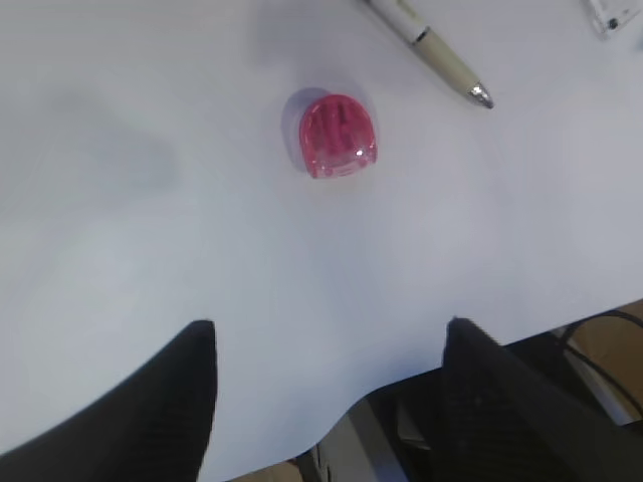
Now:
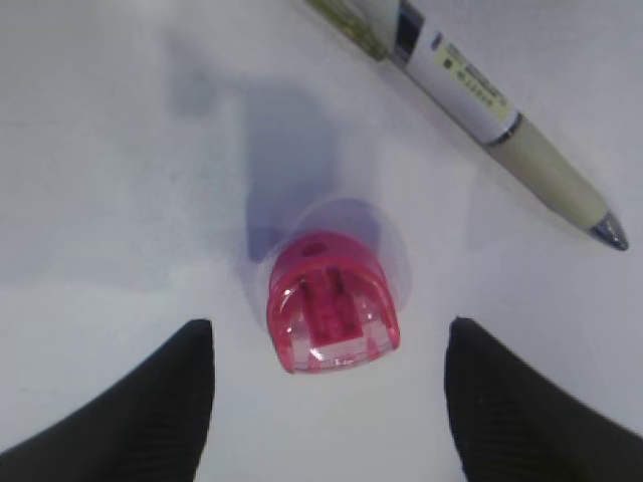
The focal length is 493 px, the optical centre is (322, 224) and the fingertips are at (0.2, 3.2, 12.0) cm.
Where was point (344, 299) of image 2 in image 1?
[345, 125]
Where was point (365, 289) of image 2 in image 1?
[357, 117]
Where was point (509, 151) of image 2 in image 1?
[423, 45]
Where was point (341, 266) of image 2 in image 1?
[344, 102]
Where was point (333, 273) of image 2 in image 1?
[339, 106]
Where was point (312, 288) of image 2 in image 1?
[328, 116]
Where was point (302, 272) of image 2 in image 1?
[323, 105]
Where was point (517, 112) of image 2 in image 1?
[426, 25]
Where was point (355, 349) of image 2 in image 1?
[352, 159]
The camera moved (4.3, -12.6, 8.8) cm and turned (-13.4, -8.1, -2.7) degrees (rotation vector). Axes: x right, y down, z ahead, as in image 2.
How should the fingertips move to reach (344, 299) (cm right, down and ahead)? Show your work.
In image 1: (345, 125)
Lens distortion: small
Without the rotation = (345, 125) rotated by (13.4, 8.1, 2.7) degrees = (429, -4)
Shift in y = -4 - 299 = -303 px
Pixels from centre = -4 - 224 = -228 px
Depth = (focal length * move down - pixels from centre * move ahead) / shift = (493 * (-12.6) - (-228) * 8.8) / (-303) = (-6211.8 - (-2006.4)) / (-303) = -4205.4 / (-303) = 13.9 cm
Right of the camera = (x - centre x) * depth / focal length = (344 - 322) * 13.9 / 493 = 0.6 cm
Down from the camera = (y - centre y) * depth / focal length = (299 - 224) * 13.9 / 493 = 2.1 cm
Offset = (right, down, depth) - fingertips = (0.6, 2.1, 13.9) - (0.2, 3.2, 12.0) = (0.4, -1.1, 1.9) cm
If I closed now, would that point be between the fingertips? no
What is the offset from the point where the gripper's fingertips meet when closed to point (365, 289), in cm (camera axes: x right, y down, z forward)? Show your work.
In image 1: (357, 117)
Lens distortion: small
Without the rotation = (357, 117) rotated by (13.4, 8.1, 2.7) degrees = (443, -13)
Shift in y = -13 - 289 = -302 px
Pixels from centre = -13 - 224 = -237 px
Depth = (focal length * move down - pixels from centre * move ahead) / shift = (493 * (-12.6) - (-237) * 8.8) / (-302) = (-6211.8 - (-2085.6)) / (-302) = -4126.2 / (-302) = 13.7 cm
Right of the camera = (x - centre x) * depth / focal length = (365 - 322) * 13.7 / 493 = 1.2 cm
Down from the camera = (y - centre y) * depth / focal length = (289 - 224) * 13.7 / 493 = 1.8 cm
Offset = (right, down, depth) - fingertips = (1.2, 1.8, 13.7) - (0.2, 3.2, 12.0) = (1.0, -1.4, 1.7) cm
If I closed now, would that point be between the fingertips? no
